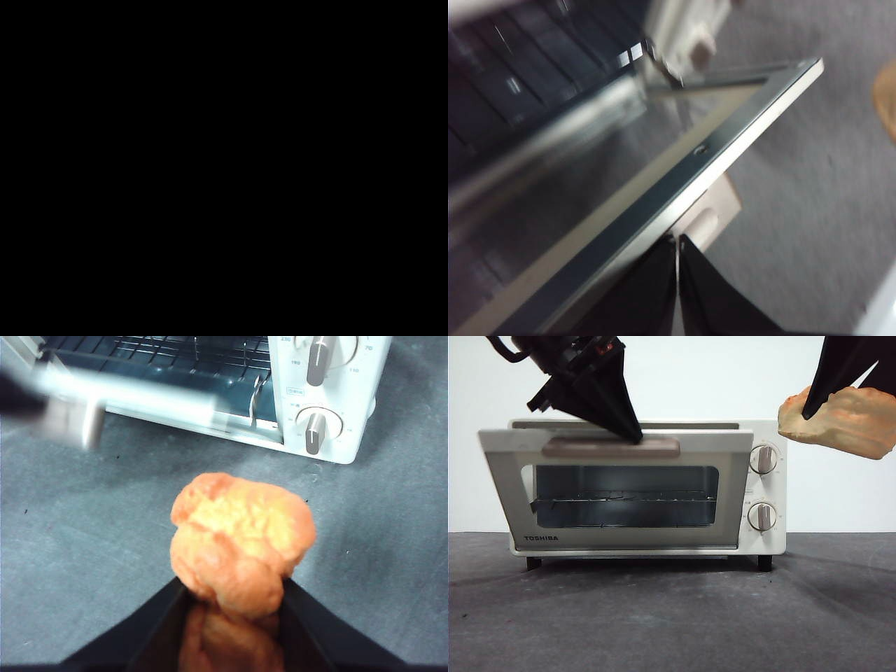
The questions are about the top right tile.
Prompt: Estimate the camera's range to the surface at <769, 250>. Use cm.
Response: 30.7cm.

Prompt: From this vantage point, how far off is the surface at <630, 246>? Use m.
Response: 0.098m.

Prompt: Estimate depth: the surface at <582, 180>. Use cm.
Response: 27.3cm.

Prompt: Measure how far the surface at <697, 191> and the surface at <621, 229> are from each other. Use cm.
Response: 2.9cm.

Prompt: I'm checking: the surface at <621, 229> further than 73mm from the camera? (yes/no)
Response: Yes.

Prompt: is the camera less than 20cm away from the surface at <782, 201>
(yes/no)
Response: No.

